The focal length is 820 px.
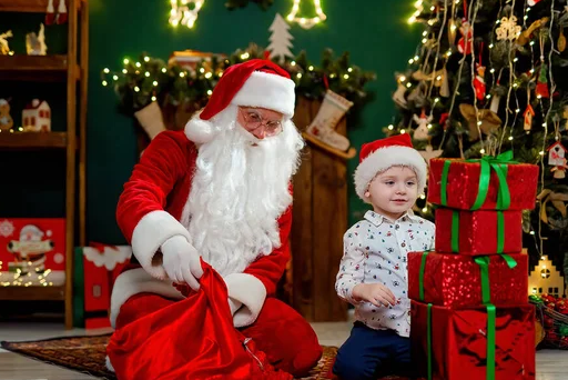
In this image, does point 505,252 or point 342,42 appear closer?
point 505,252

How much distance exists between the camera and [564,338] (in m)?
3.20

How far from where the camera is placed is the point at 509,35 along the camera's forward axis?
11.9 feet

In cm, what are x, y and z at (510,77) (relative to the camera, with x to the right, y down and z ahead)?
(98, -49, 360)

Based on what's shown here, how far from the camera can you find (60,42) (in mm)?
4415

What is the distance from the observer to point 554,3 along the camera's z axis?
142 inches

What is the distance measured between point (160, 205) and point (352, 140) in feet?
7.12

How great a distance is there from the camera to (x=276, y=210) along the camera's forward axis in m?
2.76

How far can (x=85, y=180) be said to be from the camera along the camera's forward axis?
4414 millimetres

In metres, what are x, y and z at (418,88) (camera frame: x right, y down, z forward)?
(0.64, -0.48, 3.92)

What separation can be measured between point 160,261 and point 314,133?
6.32 feet

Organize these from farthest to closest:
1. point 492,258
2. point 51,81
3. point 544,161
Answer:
point 51,81 > point 544,161 > point 492,258

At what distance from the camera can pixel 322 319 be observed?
4.18 metres

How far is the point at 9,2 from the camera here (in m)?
4.16

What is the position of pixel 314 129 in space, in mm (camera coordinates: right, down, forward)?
(153, -303, 4145)

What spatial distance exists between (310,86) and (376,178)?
5.19 ft

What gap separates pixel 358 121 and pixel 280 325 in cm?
213

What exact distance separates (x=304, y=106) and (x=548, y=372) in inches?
76.1

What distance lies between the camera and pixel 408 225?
8.57 feet

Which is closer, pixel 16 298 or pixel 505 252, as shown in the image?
pixel 505 252

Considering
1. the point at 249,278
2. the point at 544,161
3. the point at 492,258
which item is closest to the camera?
the point at 492,258

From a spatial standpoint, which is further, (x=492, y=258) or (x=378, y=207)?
(x=378, y=207)

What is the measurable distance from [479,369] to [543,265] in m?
1.60
